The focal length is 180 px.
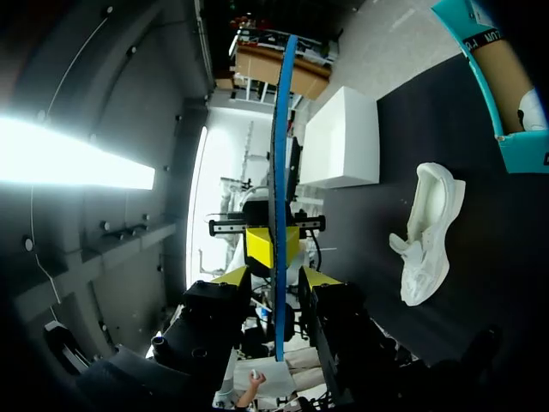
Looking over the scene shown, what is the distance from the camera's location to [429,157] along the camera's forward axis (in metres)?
0.305

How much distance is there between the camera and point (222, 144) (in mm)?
4835

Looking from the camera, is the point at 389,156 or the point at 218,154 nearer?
the point at 389,156

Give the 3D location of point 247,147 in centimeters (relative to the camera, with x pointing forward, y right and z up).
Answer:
(408.1, -66.9, 129.2)

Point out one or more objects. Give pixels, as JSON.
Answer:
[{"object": "shoe", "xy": [428, 227]}]

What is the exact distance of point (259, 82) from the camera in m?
3.993

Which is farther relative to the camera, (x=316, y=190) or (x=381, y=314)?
(x=316, y=190)

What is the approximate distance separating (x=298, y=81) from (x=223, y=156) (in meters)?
2.917

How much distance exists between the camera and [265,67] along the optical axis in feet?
8.794

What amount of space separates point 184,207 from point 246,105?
136.32 inches

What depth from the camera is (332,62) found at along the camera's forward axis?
2483 mm

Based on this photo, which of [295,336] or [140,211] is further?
[140,211]

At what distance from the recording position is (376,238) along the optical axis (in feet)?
1.567

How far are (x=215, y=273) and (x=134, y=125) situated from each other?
303.1 cm

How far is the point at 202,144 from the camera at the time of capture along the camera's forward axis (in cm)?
464.6

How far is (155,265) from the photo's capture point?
3899 millimetres

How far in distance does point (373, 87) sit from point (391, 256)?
6.482 ft

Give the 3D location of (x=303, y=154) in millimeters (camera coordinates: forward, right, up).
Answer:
(832, 128, 229)
